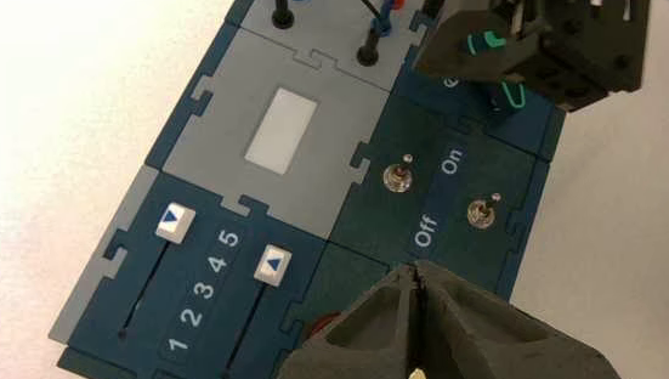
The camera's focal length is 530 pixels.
* **straight-line distance the point at (277, 38) to the point at (443, 197) (cm):** 14
* **viewer distance to the point at (443, 197) (cm):** 30
* **the point at (277, 38) compared to the point at (418, 67), nearer:** point at (418, 67)
* **further back: the point at (68, 96) or the point at (238, 210):** point at (68, 96)
* **d(the point at (418, 67), the point at (261, 103)) (cm):** 10
* **sensor-to-point at (364, 372) distance (cm):** 8
* **camera range to the point at (261, 103) (cm):** 31
